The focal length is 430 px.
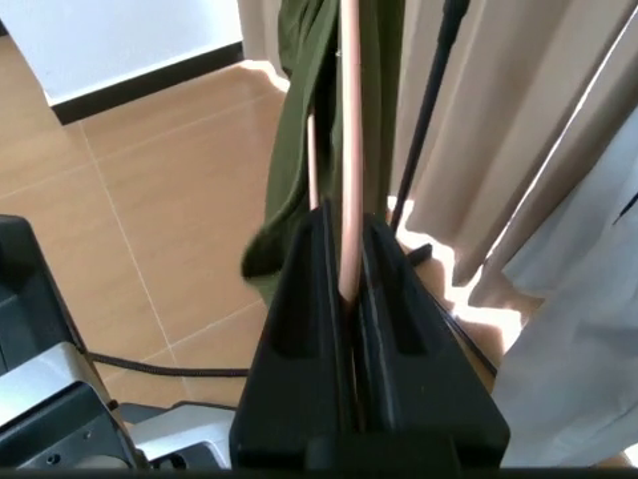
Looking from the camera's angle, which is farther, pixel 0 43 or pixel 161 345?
pixel 0 43

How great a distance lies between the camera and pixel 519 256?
913 mm

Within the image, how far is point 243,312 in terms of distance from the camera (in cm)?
119.9

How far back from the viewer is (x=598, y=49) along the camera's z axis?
56.1 centimetres

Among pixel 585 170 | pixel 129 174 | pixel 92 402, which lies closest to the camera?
pixel 92 402

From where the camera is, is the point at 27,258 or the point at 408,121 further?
the point at 408,121

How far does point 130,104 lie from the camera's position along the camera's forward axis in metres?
1.69

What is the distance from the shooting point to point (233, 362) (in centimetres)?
111.9

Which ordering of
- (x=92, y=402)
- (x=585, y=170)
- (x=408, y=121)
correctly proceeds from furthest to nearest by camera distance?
1. (x=408, y=121)
2. (x=585, y=170)
3. (x=92, y=402)

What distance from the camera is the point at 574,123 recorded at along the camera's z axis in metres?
0.64

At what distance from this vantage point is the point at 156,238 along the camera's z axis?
134.1cm

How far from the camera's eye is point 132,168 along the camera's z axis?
1.51 metres

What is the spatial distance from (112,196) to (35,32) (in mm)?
593

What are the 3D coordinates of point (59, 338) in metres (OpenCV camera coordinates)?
(-0.267, 0.102, 0.435)

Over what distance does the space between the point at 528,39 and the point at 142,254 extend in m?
1.13

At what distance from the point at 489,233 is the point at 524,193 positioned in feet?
0.55

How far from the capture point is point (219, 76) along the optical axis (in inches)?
69.62

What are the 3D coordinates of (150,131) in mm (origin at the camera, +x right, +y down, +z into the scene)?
(-634, -408, 1611)

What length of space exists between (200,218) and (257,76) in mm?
681

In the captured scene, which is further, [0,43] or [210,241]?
[0,43]

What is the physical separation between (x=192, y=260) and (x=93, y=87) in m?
0.89

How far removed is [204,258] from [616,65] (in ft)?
3.53

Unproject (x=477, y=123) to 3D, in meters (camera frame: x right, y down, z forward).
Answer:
(0.310, -0.228, 0.853)
